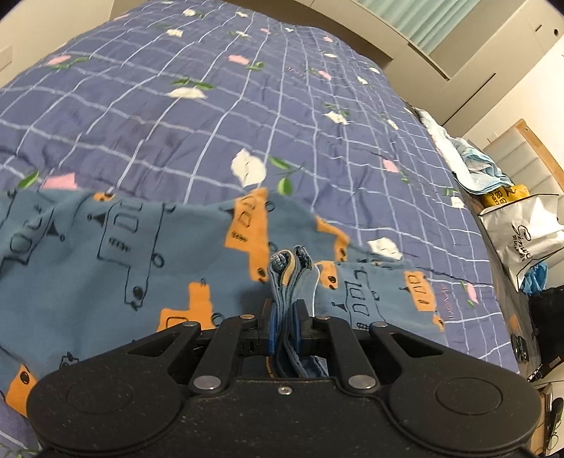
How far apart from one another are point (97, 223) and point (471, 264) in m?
0.561

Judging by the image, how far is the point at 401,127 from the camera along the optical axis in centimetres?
62.0

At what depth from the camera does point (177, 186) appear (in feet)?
0.690

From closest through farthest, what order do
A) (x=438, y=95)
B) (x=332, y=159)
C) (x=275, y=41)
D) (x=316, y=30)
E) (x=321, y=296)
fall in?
(x=321, y=296)
(x=332, y=159)
(x=275, y=41)
(x=316, y=30)
(x=438, y=95)

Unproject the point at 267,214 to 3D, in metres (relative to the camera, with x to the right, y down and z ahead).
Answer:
(-0.016, -0.025, 0.230)

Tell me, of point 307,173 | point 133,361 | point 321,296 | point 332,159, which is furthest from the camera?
point 332,159

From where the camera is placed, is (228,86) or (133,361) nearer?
(133,361)

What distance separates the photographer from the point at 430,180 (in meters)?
0.515

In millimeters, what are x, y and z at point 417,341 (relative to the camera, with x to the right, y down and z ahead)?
(45, 33, 77)

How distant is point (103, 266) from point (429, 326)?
0.272 m

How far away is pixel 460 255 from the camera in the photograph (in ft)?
1.359

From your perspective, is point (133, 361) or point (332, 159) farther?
point (332, 159)

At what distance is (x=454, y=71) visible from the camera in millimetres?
1323

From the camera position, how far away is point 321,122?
0.410 meters

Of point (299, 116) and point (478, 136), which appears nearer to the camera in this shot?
point (299, 116)

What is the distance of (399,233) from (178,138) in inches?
11.27

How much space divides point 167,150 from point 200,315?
15.8cm

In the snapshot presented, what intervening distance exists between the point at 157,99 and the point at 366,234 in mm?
298

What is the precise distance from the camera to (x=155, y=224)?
0.157 meters

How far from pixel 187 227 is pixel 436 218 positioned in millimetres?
426

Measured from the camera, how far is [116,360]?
0.061 metres

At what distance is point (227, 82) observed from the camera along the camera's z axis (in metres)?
0.338

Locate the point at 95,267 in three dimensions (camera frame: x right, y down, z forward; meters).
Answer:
(-0.108, 0.014, 0.123)
